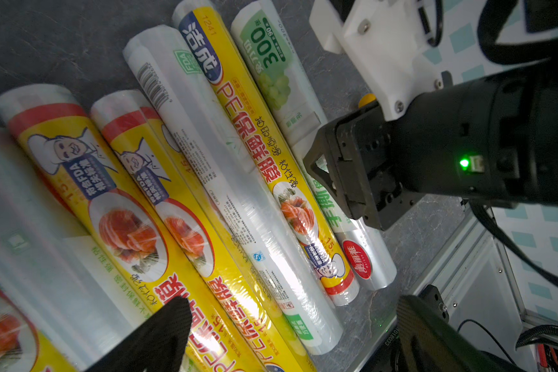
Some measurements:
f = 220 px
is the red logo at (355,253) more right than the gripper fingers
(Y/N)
Y
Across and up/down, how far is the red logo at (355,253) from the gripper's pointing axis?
72 millimeters right; 80 millimeters down
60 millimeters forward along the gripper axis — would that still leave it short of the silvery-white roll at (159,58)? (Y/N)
Y
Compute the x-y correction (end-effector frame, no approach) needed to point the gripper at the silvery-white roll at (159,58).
95 millimeters left; 96 millimeters up
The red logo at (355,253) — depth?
about 239 millimeters
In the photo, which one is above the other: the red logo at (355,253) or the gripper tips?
the red logo at (355,253)
